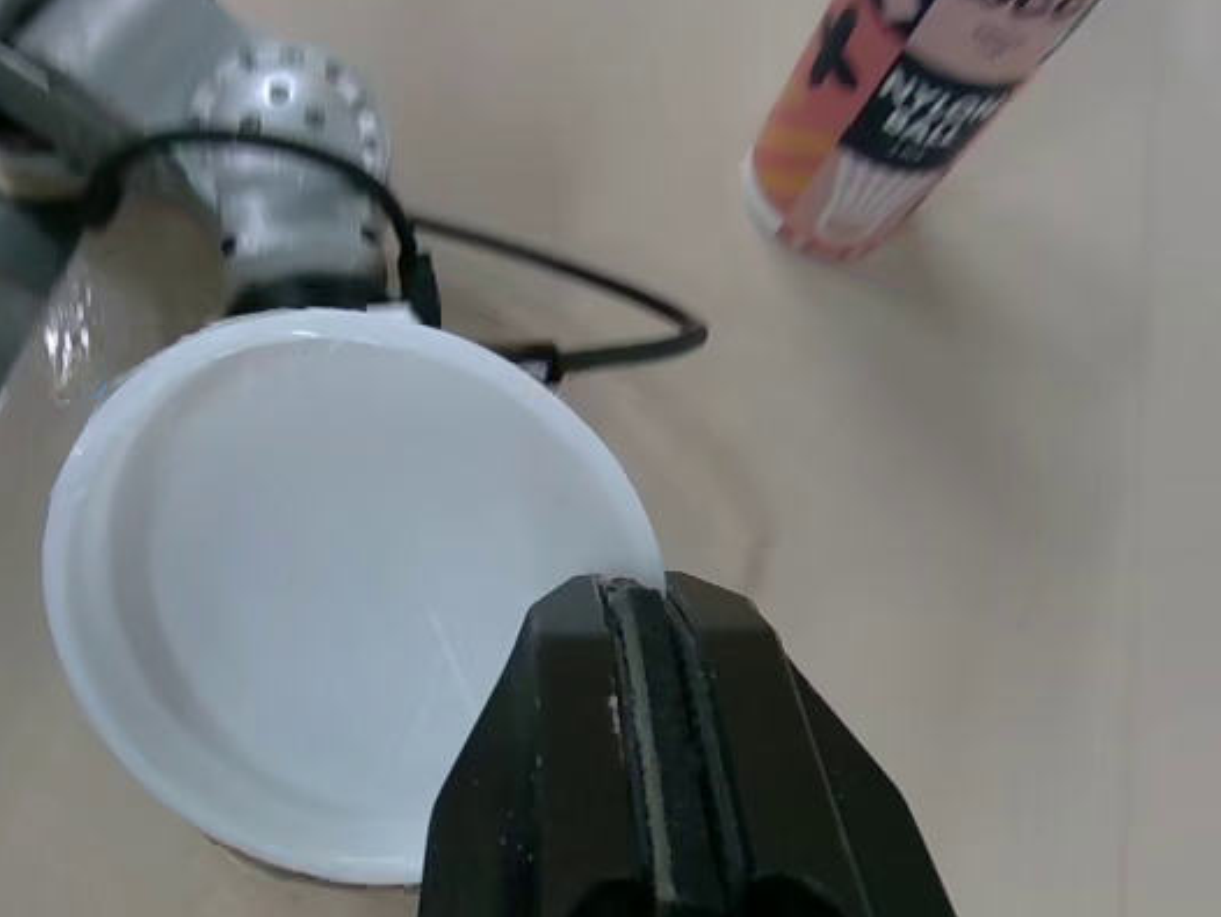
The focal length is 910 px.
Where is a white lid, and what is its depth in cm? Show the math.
Position in the image: (312, 521)
Edges: (144, 783), (494, 356)
Size in pixels = √((494 − 144)² + (783 − 356)²) = 552 px
True size ≈ 6.2 cm
Depth = focal length × true size / size in pixels = 910 × 6.2 / 552 = 10.2 cm
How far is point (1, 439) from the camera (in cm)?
26.0
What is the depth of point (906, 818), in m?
0.06
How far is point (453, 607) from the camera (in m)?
0.11
